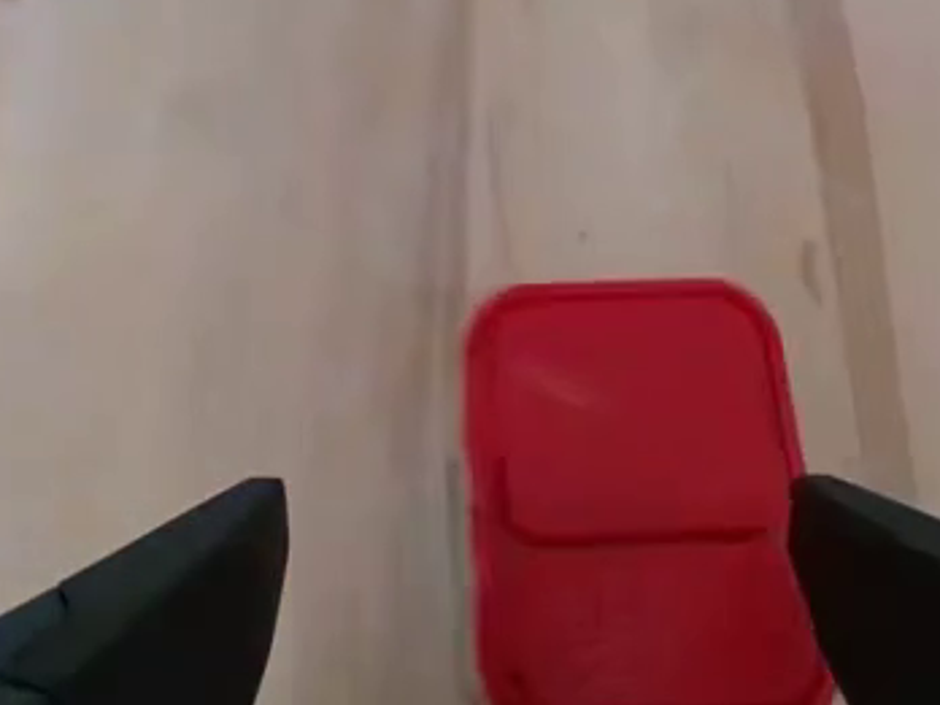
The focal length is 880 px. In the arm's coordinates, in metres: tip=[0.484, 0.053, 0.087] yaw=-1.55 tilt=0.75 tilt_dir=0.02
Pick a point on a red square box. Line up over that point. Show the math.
Red square box: pixel (636, 503)
Going straight down, the gripper lands at: (542, 533)
Offset right in the picture ≈ 0.012 m
Offset up in the picture ≈ 0.004 m
Picture right, in the arm's axes = (cos(yaw), sin(yaw)) = (cos(-1.55), sin(-1.55)) = (0.021, -1.000)
Picture up, in the arm's axes = (-sin(yaw), cos(yaw)) = (1.000, 0.021)
Move = offset right * picture right + offset up * picture up = 0.012 * (0.021, -1.000) + 0.004 * (1.000, 0.021) = (0.004, -0.012) m
Goal = tip + move = (0.484, 0.053) + (0.004, -0.012) = (0.488, 0.041) m
Length of the move = sqrt(0.004^2 + (-0.012)^2) = 0.013 m
Lined up before the move (within 0.02 m)? 0.013 < 0.02, so yes
